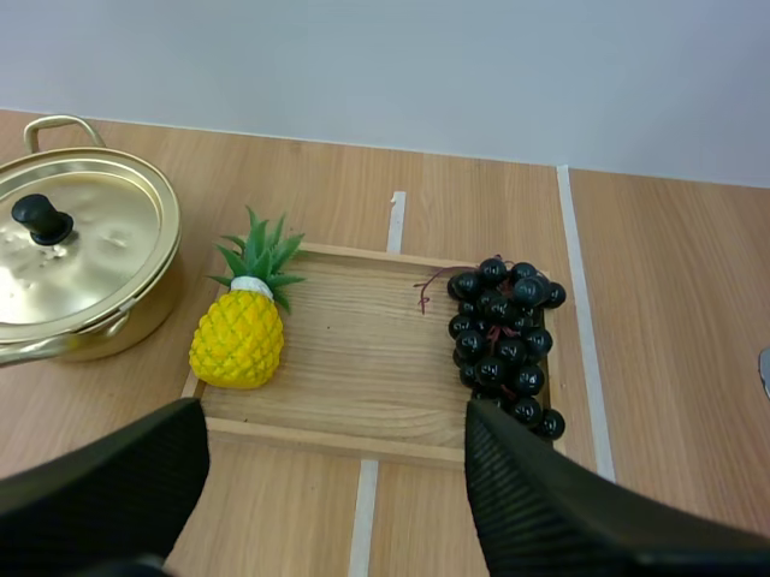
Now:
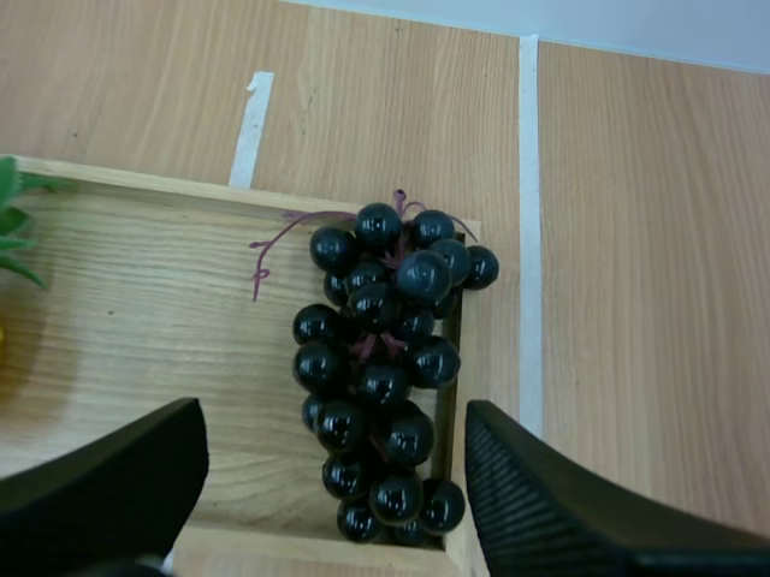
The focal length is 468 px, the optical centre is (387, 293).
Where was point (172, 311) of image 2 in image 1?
[364, 327]
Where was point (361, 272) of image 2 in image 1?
[487, 295]
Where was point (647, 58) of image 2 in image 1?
[640, 176]
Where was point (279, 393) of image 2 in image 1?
[435, 374]
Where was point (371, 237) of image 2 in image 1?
[490, 276]
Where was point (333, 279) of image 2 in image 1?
[466, 304]
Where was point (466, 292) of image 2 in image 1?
[546, 312]
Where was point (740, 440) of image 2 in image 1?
[741, 410]
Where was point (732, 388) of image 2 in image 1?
[730, 377]
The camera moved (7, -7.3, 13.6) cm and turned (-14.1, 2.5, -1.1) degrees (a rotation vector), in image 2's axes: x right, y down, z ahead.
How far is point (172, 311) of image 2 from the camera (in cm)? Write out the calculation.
Match in image 1: (364, 327)
Lens distortion: small
With the camera's turn undone = (364, 327) rotated by (14.1, -2.5, 1.1) degrees = (343, 210)
Shift in x = 343 - 172 = 171 px
Pixels from centre = 343 - 387 = -44 px
Depth = (focal length * move right - pixels from centre * move ahead) / shift = (468 * 7 - (-44) * 13.6) / 171 = (3276 - (-598.4)) / 171 = 3874.4 / 171 = 22.7 cm
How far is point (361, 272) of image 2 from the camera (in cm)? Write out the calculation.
Match in image 1: (487, 295)
Lens distortion: small
With the camera's turn undone = (487, 295) rotated by (14.1, -2.5, 1.1) degrees = (469, 180)
Shift in x = 469 - 361 = 108 px
Pixels from centre = 469 - 387 = 82 px
Depth = (focal length * move right - pixels from centre * move ahead) / shift = (468 * 7 - 82 * 13.6) / 108 = (3276 - 1115.2) / 108 = 2160.8 / 108 = 20.0 cm
